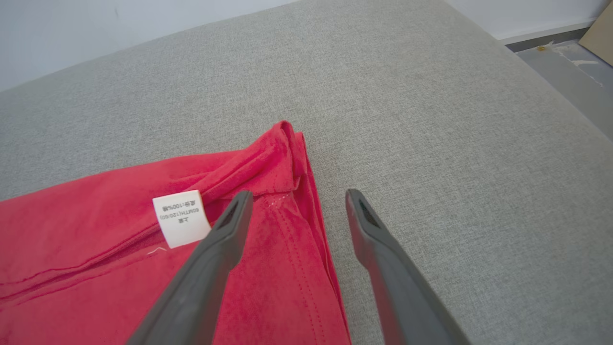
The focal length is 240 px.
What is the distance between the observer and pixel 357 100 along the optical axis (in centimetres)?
20.5

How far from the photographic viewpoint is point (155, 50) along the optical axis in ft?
0.945

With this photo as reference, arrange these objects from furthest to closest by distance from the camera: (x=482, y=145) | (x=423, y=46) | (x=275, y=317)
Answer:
(x=423, y=46) > (x=482, y=145) > (x=275, y=317)

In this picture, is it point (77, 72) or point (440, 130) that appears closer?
point (440, 130)

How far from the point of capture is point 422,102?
0.200 meters

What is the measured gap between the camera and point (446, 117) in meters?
0.191

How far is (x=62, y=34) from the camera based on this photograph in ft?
1.356

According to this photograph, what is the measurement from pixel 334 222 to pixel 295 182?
0.126 feet

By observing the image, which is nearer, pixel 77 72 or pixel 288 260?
pixel 288 260

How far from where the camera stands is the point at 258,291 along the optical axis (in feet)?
0.457

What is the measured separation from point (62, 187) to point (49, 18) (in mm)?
451

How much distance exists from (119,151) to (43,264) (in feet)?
0.323

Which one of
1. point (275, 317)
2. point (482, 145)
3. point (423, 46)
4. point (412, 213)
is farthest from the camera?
point (423, 46)

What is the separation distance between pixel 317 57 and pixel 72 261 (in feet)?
0.870

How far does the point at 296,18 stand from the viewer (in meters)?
0.294

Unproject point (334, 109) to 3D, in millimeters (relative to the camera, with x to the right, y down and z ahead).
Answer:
(23, -69, 201)

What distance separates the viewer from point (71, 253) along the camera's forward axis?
6.17 inches

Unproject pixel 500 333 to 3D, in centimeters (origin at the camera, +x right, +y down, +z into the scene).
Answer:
(10.8, 8.0, 12.7)

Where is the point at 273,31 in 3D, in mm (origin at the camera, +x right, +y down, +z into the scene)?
(-40, -190, 280)

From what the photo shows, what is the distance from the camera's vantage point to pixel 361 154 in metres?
0.178

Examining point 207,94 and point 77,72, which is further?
point 77,72

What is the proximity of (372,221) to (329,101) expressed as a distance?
147 millimetres

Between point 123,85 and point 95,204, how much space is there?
0.154m
